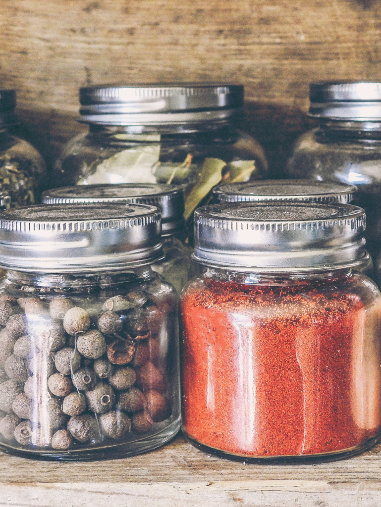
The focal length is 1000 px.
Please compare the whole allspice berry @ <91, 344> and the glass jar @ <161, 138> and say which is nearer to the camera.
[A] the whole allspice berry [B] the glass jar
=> [A]
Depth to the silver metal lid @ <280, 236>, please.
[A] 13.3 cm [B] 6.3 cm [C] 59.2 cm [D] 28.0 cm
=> [D]
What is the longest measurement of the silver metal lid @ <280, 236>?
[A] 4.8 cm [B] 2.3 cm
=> [A]
